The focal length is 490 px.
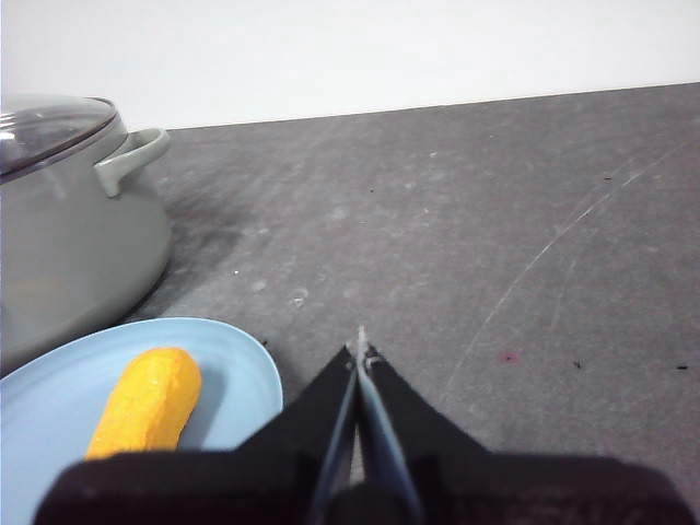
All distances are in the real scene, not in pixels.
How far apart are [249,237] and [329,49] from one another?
1.295 feet

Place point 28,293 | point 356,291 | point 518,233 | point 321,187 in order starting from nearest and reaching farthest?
1. point 28,293
2. point 356,291
3. point 518,233
4. point 321,187

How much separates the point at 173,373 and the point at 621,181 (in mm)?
414

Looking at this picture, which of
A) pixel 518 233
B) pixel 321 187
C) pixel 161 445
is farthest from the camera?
pixel 321 187

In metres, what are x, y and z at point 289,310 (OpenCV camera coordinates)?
(-0.052, 0.037, 0.367)

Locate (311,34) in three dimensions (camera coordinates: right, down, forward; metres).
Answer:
(-0.070, -0.333, 0.727)

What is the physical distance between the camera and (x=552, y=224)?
411mm

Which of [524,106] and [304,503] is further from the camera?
[524,106]

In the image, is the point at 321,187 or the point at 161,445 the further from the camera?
the point at 321,187

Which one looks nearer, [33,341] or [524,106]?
[33,341]

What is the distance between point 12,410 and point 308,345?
182 mm

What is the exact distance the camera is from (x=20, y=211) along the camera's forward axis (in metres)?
0.294

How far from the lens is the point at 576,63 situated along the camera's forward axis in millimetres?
673

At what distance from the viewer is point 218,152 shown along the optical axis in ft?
2.335

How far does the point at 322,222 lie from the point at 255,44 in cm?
41.8

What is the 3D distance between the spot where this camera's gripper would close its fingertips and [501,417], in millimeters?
157

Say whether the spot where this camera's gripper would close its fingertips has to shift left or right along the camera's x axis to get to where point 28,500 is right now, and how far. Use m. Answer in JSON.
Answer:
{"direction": "left", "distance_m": 0.168}

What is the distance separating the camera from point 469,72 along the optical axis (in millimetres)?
710

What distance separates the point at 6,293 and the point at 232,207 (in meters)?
0.269

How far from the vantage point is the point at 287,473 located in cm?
5.4

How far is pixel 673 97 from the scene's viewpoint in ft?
2.041

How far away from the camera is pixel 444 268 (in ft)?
1.255

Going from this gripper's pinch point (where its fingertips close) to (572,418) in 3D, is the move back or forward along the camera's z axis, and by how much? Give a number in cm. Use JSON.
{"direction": "forward", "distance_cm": 11.9}

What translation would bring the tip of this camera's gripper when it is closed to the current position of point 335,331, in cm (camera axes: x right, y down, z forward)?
(-1.6, 2.3, 20.5)

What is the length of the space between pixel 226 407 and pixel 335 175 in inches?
13.72

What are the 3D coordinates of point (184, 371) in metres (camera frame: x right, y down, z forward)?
(-0.098, 0.062, 0.277)

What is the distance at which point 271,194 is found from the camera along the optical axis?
55.9 centimetres
